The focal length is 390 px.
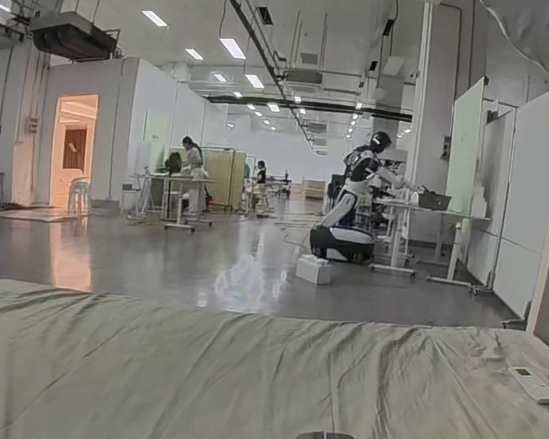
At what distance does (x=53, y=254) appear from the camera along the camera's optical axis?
3749mm

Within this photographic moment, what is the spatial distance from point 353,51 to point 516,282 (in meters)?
6.317

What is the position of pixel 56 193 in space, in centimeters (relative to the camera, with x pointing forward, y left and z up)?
(701.3, 435.0, 63.6)

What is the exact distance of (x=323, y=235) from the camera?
4.174m

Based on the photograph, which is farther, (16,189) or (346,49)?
(346,49)

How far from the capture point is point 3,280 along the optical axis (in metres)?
1.069

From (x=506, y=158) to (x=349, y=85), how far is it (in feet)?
16.366

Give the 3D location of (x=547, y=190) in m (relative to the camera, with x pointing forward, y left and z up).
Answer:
(2.234, -1.876, 0.263)

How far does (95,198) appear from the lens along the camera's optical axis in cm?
700.0

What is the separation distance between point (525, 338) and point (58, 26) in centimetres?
756.0

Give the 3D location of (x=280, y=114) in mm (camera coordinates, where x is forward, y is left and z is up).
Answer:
(7467, -88, 2073)

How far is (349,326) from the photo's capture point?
96.0 cm

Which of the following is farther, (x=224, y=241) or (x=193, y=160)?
(x=193, y=160)

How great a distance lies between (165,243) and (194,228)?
0.992 metres

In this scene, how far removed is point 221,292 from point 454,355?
229.8 cm

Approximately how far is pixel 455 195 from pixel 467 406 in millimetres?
3701

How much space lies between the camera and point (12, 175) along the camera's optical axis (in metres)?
6.386

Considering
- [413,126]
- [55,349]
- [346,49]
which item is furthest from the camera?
[346,49]

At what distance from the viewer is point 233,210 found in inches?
287.94

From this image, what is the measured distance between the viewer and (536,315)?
91.4cm

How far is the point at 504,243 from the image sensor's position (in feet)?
9.796

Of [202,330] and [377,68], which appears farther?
[377,68]

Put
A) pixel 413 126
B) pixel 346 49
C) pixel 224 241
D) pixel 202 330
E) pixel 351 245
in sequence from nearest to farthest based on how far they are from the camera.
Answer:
pixel 202 330
pixel 351 245
pixel 224 241
pixel 413 126
pixel 346 49
